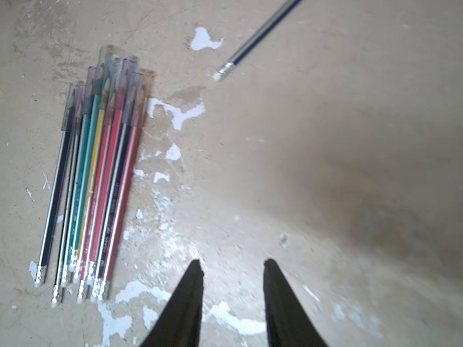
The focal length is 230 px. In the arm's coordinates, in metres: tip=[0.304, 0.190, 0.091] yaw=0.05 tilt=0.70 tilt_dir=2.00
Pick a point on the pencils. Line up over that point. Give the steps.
Pencils: at (94, 188)
Going straight down, the gripper lands at: (263, 236)
Error right in the image ≈ -0.159 m
Error up in the image ≈ 0.032 m
Image right, in the arm's axes = (cos(yaw), sin(yaw)) = (cos(0.05), sin(0.05)) = (0.999, 0.050)
Image up, in the arm's axes = (-sin(yaw), cos(yaw)) = (-0.050, 0.999)
Move = error right · image right + error up · image up = -0.159 · (0.999, 0.050) + 0.032 · (-0.050, 0.999) = (-0.160, 0.024) m
Target = tip + move = (0.304, 0.190) + (-0.160, 0.024) = (0.144, 0.214) m
Distance to move = √((-0.160)² + 0.024²) = 0.162 m
Lined up before moving (within 0.02 m)? 0.162 ≥ 0.02, so no
